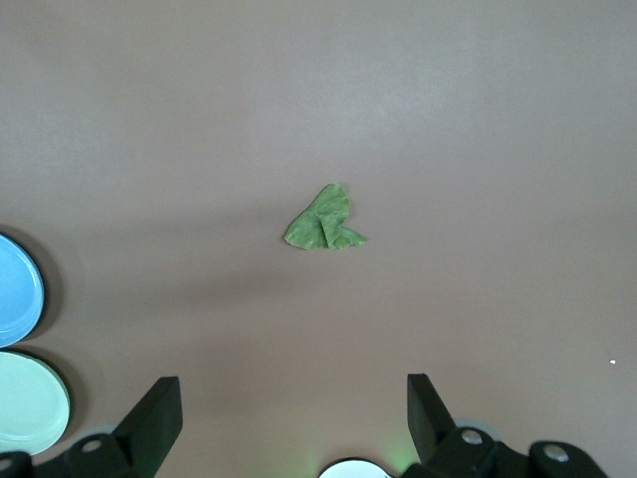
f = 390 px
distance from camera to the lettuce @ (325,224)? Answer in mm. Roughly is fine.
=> 588 mm
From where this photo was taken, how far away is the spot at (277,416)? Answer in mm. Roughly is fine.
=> 678 mm
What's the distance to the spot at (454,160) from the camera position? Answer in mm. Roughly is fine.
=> 585 mm
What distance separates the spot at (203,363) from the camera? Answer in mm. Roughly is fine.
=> 651 mm
